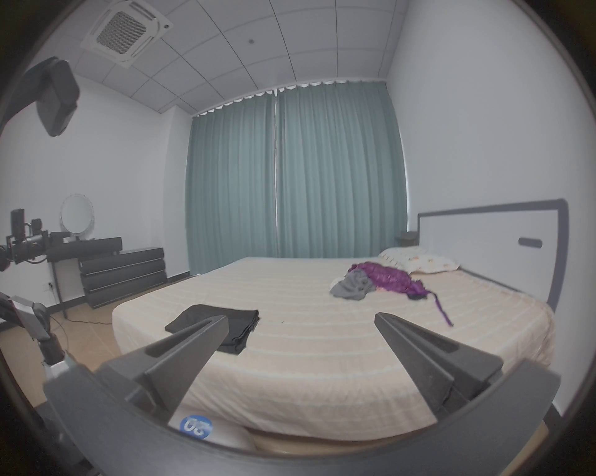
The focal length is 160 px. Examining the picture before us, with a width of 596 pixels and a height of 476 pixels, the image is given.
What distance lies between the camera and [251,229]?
2166 millimetres

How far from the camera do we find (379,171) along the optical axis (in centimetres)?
179.5

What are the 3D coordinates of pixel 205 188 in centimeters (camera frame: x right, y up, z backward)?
(-146.3, 78.7, -227.7)

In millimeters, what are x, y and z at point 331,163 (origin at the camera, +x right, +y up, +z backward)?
(427, 940, -1893)

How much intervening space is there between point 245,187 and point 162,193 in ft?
4.303

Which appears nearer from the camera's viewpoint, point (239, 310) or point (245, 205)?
point (239, 310)

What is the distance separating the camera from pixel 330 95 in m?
1.801

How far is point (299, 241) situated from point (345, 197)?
798 mm

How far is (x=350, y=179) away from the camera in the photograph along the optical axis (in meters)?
1.870

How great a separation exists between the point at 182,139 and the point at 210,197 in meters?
1.237

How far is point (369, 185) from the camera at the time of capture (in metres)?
1.836

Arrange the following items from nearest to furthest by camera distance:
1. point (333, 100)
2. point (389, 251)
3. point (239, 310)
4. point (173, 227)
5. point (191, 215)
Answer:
point (239, 310) < point (389, 251) < point (333, 100) < point (173, 227) < point (191, 215)

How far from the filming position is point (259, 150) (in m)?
2.054

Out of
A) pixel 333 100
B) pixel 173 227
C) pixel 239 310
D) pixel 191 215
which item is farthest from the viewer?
pixel 191 215

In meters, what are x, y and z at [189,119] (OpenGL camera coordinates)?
(-1.983, 2.183, -2.183)

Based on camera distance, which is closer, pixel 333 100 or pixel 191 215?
pixel 333 100

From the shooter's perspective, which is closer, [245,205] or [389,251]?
[389,251]

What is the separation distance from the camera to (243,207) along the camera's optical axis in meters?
2.161

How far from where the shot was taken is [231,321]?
52.3cm

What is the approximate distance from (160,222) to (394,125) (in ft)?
11.706

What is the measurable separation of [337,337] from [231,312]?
0.412 m

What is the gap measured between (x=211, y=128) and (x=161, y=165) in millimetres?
1022

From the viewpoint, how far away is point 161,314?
1.701 ft
